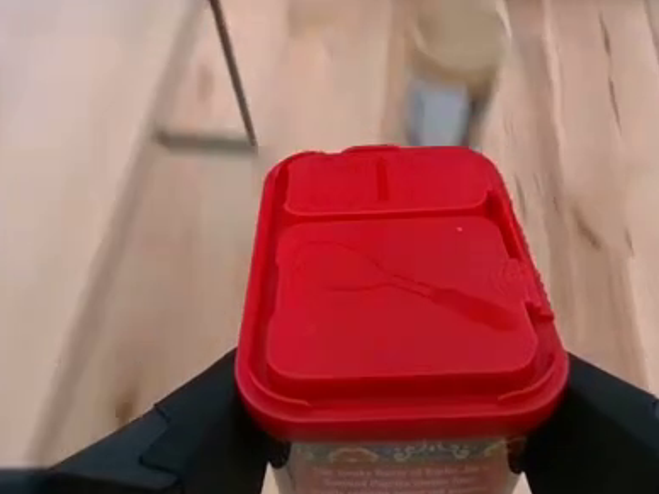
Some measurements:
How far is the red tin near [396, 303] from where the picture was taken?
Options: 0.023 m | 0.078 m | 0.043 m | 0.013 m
0.078 m
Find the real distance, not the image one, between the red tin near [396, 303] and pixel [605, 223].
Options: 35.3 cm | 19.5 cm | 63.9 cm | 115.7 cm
35.3 cm
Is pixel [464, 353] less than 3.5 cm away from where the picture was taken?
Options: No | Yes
No
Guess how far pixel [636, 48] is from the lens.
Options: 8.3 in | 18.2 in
18.2 in
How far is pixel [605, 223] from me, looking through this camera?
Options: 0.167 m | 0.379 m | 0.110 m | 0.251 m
0.379 m
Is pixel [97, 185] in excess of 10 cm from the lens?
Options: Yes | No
Yes
